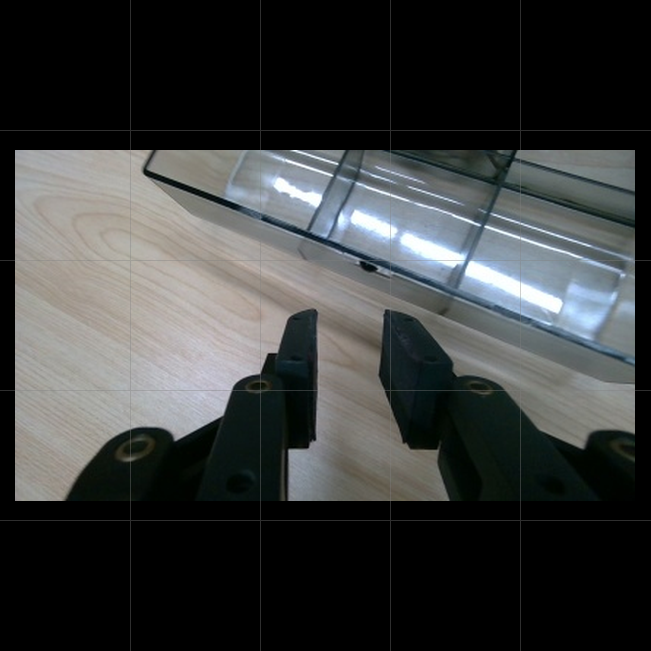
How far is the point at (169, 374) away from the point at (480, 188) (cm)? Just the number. 16.7
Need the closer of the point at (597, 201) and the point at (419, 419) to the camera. point at (419, 419)
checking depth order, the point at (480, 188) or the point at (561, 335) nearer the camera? point at (561, 335)
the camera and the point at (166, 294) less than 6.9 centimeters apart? no
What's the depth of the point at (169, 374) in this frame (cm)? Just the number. 15.2
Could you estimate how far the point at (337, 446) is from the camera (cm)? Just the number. 13.5
